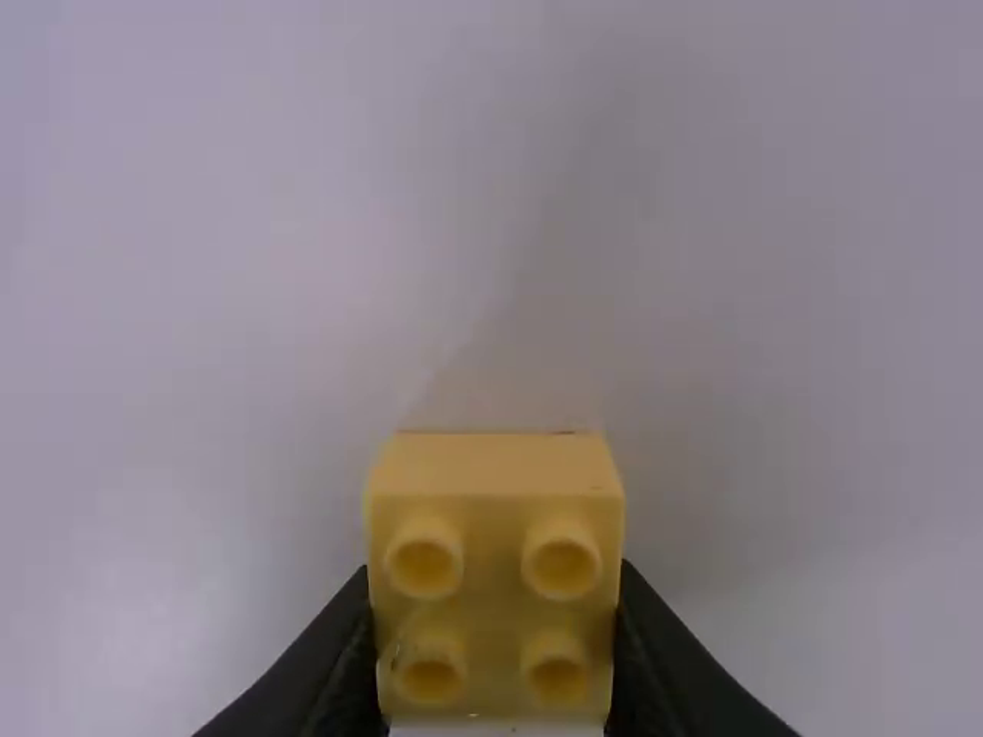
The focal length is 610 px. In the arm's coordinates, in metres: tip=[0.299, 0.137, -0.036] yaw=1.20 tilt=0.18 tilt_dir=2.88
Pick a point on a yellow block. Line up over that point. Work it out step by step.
Yellow block: pixel (495, 616)
Where the gripper would land: (497, 596)
Offset right in the picture: about 0.000 m
Offset up in the picture: about 0.009 m (as if seen from straight overhead; perspective puts the point's pixel below the landing spot)
Picture right, in the arm's axes = (cos(yaw), sin(yaw)) = (cos(1.20), sin(1.20)) = (0.362, 0.932)
Picture up, in the arm's axes = (-sin(yaw), cos(yaw)) = (-0.932, 0.362)
Move = offset right * picture right + offset up * picture up = 0.000 * (0.362, 0.932) + 0.009 * (-0.932, 0.362) = (-0.008, 0.003) m
Goal = tip + move = (0.299, 0.137) + (-0.008, 0.003) = (0.291, 0.140) m
Distance to move = sqrt((-0.008)^2 + 0.003^2) = 0.009 m
Already lined up (within 0.02 m)? 0.009 < 0.02, so yes
